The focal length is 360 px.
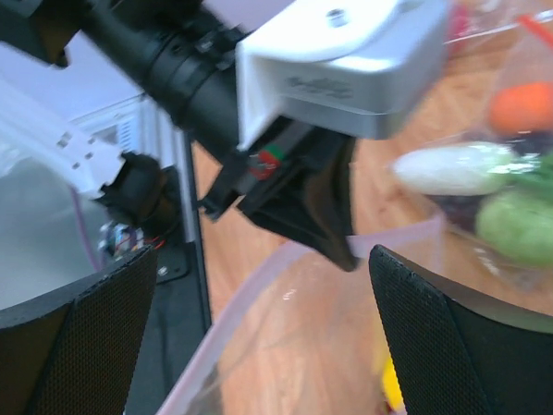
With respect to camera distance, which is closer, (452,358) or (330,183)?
(452,358)

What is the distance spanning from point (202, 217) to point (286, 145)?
433 mm

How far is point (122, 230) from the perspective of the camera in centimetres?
56.9

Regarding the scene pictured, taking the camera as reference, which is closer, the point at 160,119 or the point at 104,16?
the point at 104,16

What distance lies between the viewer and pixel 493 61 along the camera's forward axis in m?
0.554

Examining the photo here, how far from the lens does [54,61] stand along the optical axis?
0.576 feet

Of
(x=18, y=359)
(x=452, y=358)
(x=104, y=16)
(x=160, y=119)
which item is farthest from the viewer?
(x=160, y=119)

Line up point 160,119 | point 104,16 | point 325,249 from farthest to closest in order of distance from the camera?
point 160,119 → point 325,249 → point 104,16

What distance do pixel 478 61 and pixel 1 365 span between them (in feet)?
2.195

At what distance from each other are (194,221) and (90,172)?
18.3 centimetres

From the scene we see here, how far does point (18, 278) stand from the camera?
0.585 metres

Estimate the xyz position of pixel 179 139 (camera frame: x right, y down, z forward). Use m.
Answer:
(-0.173, -0.122, 0.636)

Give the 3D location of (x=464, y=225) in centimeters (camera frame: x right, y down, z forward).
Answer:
(21.9, 2.0, 42.0)

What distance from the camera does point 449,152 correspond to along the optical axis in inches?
15.04

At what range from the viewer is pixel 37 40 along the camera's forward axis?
159 mm

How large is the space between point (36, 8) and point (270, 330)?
397 millimetres

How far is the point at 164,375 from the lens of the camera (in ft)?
1.479

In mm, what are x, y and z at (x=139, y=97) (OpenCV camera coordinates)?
(-279, -223, 714)

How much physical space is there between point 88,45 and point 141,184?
1.140ft

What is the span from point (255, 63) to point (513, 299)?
42.7cm

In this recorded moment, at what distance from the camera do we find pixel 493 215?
373 millimetres

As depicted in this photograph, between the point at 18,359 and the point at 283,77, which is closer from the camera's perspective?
the point at 18,359

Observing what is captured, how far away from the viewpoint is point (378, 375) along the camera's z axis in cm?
40.0
